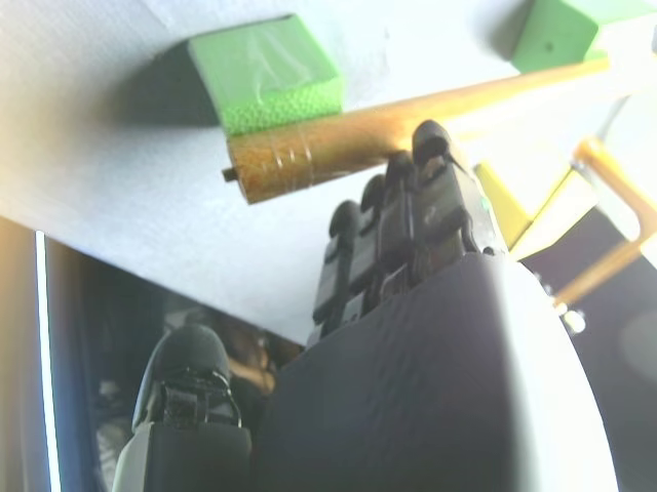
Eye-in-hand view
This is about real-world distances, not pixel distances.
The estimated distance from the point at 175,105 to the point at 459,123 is 15 cm.
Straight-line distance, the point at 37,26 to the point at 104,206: 10 cm.
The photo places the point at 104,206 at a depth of 20 cm.
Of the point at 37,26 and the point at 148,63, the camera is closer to the point at 37,26.
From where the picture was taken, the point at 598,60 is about 20 cm away.
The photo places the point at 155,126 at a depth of 18 cm.
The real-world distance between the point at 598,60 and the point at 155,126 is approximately 26 cm.
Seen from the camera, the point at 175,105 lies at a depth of 18 cm.
